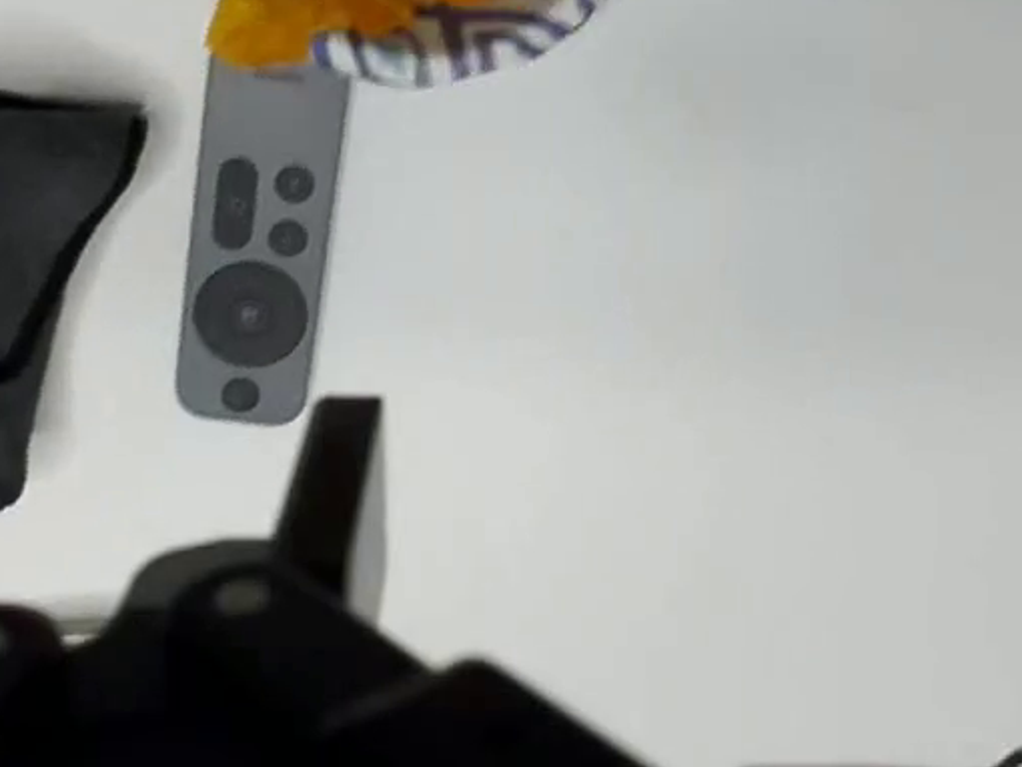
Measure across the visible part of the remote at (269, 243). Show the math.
Real size ≈ 4.8 cm
Opposite edges: (191, 234), (328, 251)
Size in the image = sqrt((328 - 191)^2 + (251 - 234)^2) = 138 px
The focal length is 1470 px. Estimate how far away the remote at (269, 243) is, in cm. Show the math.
Depth = focal length * real size / size in the image = 1470 * 4.8 / 138 = 51.1 cm
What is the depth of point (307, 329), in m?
0.526
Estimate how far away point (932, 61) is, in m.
0.519
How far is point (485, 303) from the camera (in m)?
0.534
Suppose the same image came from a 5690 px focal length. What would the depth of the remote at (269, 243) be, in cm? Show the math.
Depth = focal length * real size / size in the image = 5690 * 4.8 / 138 = 197.9 cm
